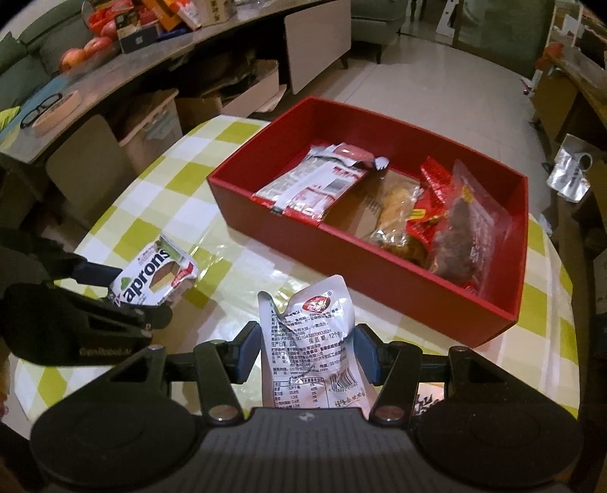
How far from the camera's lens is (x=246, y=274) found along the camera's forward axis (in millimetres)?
265

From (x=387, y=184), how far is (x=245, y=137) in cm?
21.9

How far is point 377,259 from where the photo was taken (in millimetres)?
193

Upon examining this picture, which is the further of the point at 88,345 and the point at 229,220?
the point at 229,220

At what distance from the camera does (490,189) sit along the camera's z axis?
0.263 meters

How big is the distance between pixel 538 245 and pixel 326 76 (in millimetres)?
1130

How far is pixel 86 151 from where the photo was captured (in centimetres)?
28.1

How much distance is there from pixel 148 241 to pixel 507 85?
1926 millimetres

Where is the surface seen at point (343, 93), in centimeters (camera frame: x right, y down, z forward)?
(14.6, -66.4, 94.8)

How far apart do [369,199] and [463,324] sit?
0.169 meters

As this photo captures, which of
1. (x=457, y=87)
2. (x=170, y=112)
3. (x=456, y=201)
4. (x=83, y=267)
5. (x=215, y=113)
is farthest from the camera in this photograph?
(x=457, y=87)

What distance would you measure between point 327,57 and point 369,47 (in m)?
0.672

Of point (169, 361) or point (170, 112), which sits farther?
point (170, 112)

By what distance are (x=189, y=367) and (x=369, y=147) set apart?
0.324m

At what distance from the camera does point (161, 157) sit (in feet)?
1.249

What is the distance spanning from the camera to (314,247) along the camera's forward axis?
0.751 ft

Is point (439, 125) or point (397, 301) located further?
point (439, 125)

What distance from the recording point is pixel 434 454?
0.040 m

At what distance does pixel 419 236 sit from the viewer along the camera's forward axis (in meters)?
0.215

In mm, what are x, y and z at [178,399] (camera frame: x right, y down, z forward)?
(-111, 118, 208)

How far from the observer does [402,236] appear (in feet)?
0.773

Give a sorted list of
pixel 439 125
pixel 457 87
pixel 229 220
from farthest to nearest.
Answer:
pixel 457 87
pixel 439 125
pixel 229 220

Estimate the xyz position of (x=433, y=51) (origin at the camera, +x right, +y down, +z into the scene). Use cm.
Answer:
(83.6, -138.8, 131.5)
